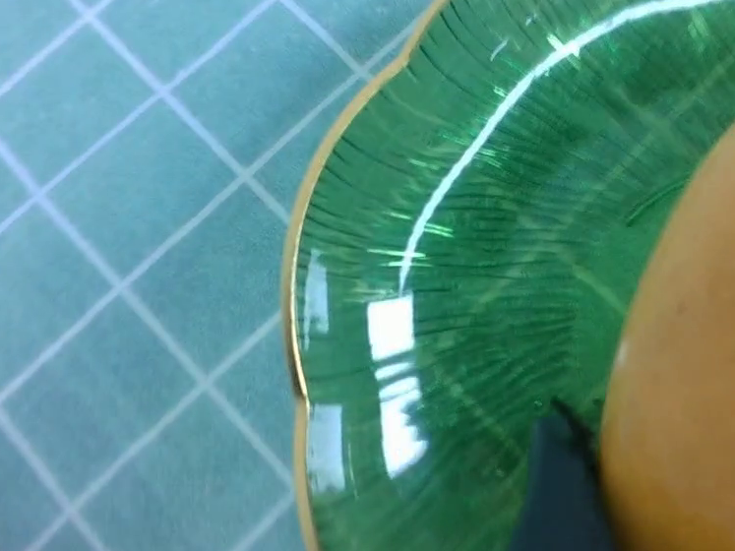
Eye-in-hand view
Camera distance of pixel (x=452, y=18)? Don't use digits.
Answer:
twenty-four centimetres
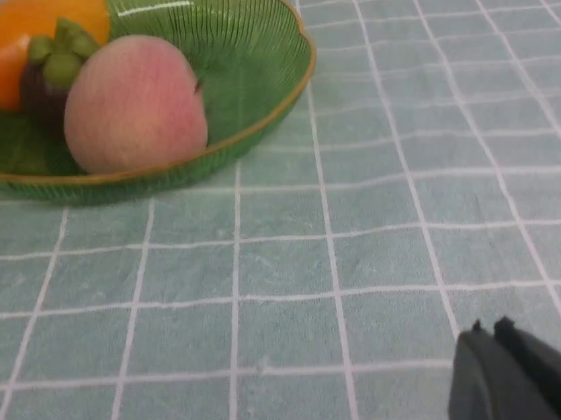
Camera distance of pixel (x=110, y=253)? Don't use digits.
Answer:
thirty-one centimetres
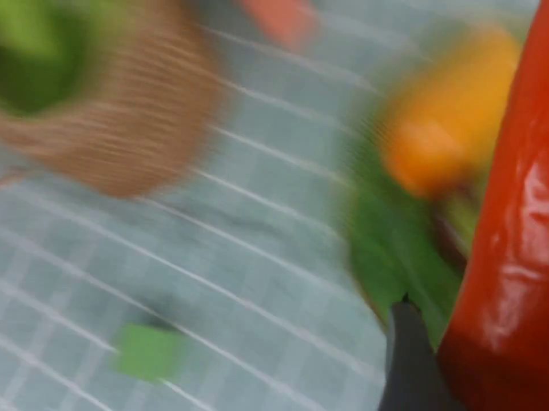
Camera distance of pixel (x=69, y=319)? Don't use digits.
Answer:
forty-three centimetres
